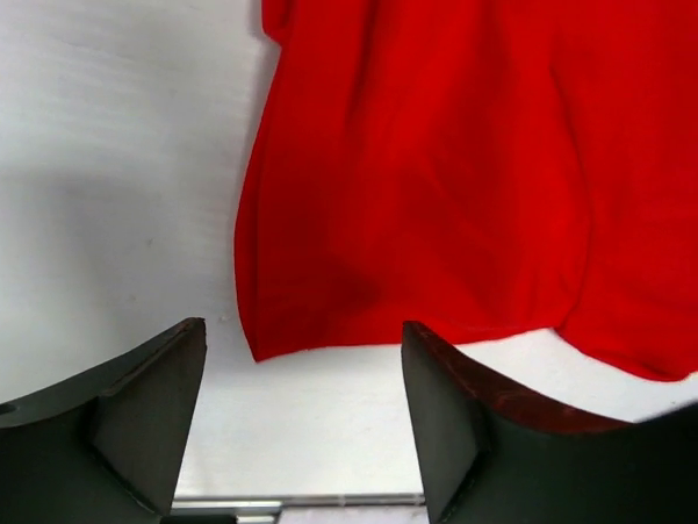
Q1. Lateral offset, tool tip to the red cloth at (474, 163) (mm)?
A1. right by 57

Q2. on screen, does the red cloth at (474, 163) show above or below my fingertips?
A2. above

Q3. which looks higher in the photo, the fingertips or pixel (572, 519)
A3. the fingertips

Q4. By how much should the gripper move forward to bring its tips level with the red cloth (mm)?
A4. 44

